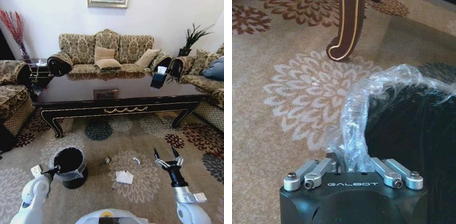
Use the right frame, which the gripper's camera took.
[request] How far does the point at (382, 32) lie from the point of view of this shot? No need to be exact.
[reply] 90 centimeters.
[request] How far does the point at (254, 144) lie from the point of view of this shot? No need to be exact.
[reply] 41 centimeters.
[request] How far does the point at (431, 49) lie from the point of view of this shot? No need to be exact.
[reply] 91 centimeters.
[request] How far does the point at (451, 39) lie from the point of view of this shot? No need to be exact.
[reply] 104 centimeters.
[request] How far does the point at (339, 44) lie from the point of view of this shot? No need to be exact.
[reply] 63 centimeters.
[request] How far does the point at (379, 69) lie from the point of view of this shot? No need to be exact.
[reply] 71 centimeters.
